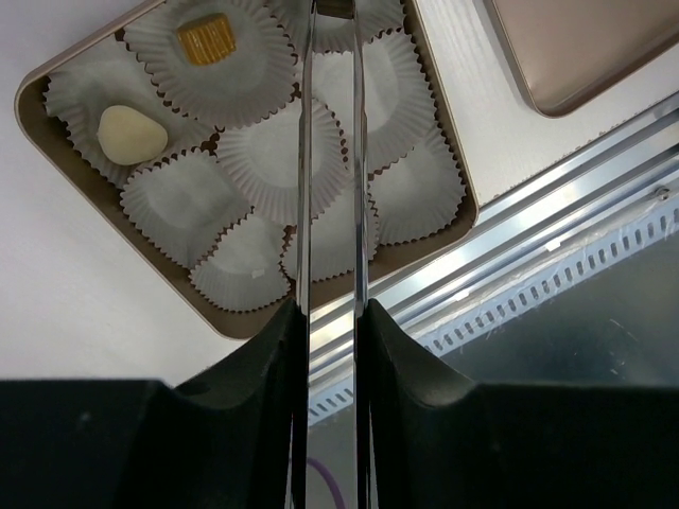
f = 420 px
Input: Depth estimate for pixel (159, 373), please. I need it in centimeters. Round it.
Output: Depth: 36 cm.
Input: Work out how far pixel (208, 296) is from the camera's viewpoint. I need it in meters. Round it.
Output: Somewhere near 0.28 m.
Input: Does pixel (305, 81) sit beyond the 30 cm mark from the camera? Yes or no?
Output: no
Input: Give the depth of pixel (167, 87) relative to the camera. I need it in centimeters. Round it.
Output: About 21 cm.
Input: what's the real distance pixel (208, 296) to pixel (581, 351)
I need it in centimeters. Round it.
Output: The distance is about 38 cm.
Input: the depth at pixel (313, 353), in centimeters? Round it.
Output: Roughly 38 cm.
